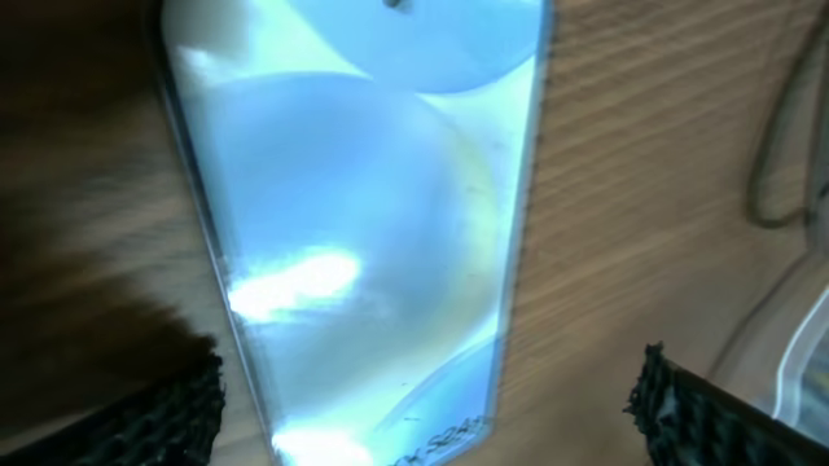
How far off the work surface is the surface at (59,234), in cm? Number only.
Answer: 0.0
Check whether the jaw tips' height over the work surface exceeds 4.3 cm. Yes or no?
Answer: no
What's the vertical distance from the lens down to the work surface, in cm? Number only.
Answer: 8.0
